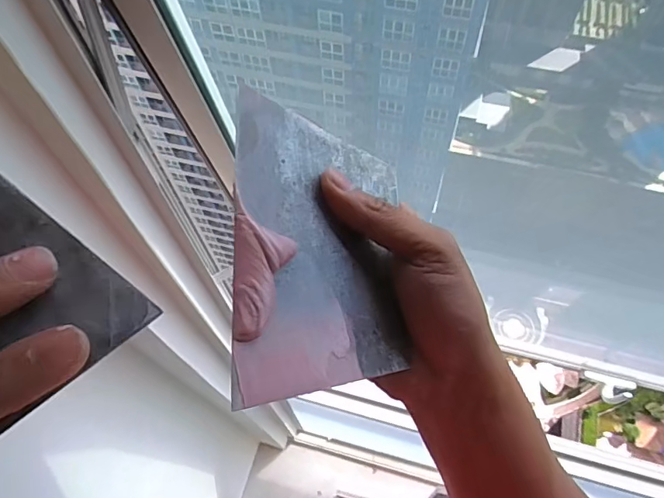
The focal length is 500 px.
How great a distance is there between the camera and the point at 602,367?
104.3 cm

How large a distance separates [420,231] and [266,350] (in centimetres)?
9.1

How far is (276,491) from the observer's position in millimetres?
1838

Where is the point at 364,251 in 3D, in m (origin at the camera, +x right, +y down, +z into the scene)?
(0.017, 0.001, 0.253)

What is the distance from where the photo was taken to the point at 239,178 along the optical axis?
0.712ft

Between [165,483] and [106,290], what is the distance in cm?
107.4

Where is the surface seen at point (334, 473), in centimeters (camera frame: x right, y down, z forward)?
(1.1, 81.8, 180.4)

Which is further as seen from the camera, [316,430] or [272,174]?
[316,430]

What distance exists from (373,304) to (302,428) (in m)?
1.751

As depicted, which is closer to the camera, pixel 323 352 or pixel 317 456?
pixel 323 352

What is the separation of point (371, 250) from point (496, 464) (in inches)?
5.33

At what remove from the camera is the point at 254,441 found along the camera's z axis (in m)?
1.858

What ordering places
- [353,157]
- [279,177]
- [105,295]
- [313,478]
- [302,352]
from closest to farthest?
[105,295] → [302,352] → [279,177] → [353,157] → [313,478]

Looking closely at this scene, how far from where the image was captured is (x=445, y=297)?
0.232 m

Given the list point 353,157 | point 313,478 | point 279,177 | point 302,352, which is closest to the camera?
point 302,352

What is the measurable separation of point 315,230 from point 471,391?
0.378 ft

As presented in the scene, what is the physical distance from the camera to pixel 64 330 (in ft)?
0.481

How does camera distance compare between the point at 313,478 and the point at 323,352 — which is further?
the point at 313,478

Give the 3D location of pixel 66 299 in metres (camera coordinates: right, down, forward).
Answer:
(-0.088, 0.017, 0.165)

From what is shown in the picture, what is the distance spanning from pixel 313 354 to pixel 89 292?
9.2cm

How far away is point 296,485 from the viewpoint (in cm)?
183.3

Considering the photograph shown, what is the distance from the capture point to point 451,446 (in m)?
0.271

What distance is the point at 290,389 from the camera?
20.1cm
